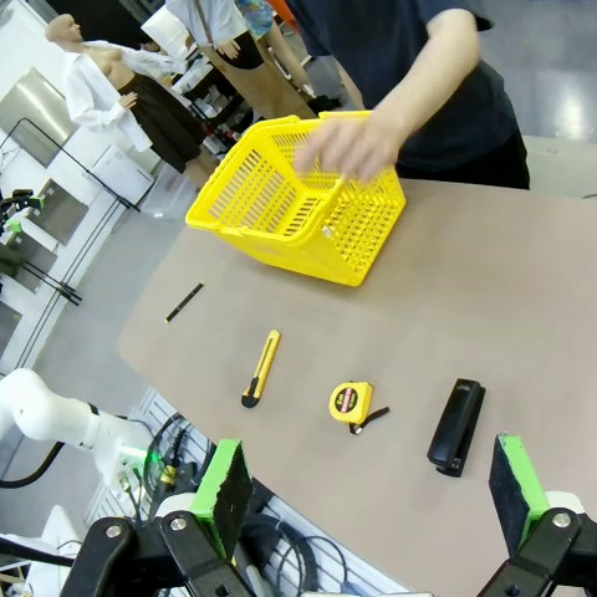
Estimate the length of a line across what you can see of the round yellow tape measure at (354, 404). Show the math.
Physical size ≈ 6.8 cm
Edge pixels: (340, 384), (367, 421)
Apparent size = √((367 - 340)² + (421 - 384)²) = 46 px
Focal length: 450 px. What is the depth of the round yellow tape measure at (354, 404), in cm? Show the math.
Distance = focal length × physical size / apparent size = 450 × 6.8 / 46 = 66.5 cm
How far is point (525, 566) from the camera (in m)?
0.078
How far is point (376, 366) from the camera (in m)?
0.667
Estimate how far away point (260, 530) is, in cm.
76.7
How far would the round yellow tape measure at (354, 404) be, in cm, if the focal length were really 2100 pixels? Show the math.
Distance = focal length × physical size / apparent size = 2100 × 6.8 / 46 = 310.4 cm
